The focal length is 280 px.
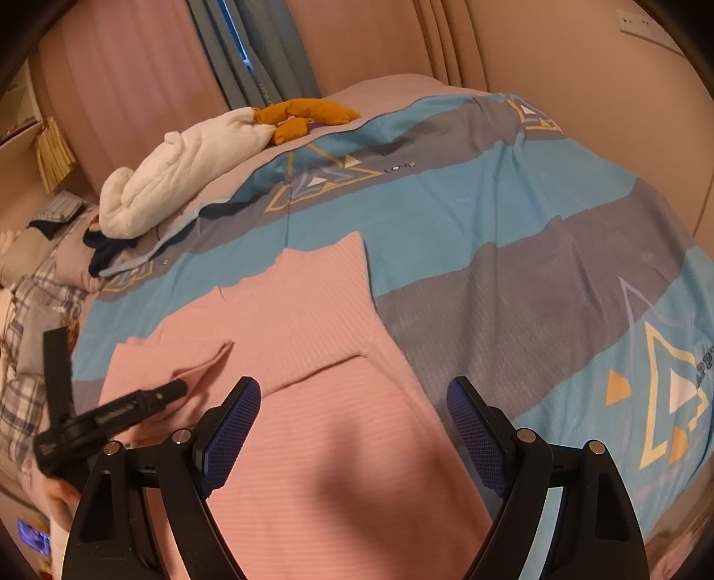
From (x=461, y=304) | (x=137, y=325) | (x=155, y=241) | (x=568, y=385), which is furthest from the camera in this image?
(x=155, y=241)

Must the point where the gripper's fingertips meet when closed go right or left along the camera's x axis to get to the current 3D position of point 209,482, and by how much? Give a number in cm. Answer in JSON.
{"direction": "left", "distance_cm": 4.5}

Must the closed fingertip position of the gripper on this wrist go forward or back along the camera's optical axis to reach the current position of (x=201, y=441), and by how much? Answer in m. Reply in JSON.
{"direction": "back", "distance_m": 0.061}

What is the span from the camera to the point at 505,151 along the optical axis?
38.5 centimetres

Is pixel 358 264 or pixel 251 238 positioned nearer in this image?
pixel 358 264

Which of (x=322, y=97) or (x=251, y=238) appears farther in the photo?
(x=322, y=97)

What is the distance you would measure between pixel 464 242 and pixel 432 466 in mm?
234

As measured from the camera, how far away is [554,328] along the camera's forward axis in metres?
0.192

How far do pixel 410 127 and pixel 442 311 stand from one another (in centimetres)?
45.0

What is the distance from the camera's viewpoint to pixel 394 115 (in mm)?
476

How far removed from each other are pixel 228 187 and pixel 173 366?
16.82 inches

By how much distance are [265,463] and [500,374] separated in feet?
0.654

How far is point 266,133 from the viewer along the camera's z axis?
61.9 cm

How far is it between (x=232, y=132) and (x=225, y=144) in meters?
0.044

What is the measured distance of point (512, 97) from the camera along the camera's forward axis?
0.463 meters

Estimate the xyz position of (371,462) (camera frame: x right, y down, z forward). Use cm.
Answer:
(1.0, 11.2, 17.3)

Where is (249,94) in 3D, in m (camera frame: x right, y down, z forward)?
(-0.492, -0.964, 0.917)

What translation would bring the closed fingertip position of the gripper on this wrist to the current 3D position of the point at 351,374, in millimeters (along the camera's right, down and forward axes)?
(-6, 21, 97)

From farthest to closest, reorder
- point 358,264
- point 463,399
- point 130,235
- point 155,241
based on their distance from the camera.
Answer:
1. point 155,241
2. point 130,235
3. point 358,264
4. point 463,399

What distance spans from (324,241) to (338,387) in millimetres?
217

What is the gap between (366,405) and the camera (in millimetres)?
204

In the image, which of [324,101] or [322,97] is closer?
[324,101]

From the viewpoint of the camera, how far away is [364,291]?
27.1cm

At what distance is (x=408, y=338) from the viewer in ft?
0.772

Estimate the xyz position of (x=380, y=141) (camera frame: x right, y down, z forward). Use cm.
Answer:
(4.9, -34.0, 49.8)

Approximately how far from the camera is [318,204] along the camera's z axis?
452mm

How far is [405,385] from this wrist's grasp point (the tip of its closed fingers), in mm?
83
